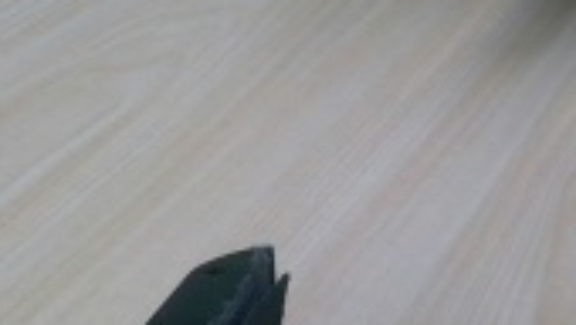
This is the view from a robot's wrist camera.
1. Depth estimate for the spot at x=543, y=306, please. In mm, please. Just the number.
190
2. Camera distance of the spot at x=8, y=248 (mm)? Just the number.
220
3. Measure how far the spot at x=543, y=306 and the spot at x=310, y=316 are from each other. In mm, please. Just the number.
64
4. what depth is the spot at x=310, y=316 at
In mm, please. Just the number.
194
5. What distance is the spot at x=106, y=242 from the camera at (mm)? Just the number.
219
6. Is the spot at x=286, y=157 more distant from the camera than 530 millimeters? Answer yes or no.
no
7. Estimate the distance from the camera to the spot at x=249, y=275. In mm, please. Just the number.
93
